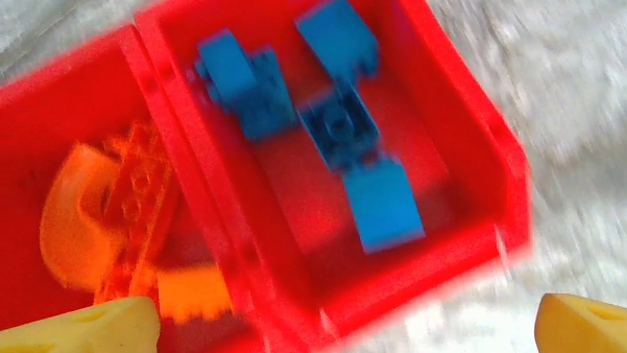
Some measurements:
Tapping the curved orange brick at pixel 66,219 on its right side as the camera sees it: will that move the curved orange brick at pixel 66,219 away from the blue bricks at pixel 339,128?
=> yes
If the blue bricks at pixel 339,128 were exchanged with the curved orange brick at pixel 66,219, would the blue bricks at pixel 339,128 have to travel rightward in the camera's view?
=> no
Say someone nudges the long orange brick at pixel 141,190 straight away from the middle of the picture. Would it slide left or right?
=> left
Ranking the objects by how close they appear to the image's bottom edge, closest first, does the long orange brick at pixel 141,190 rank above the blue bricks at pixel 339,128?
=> yes
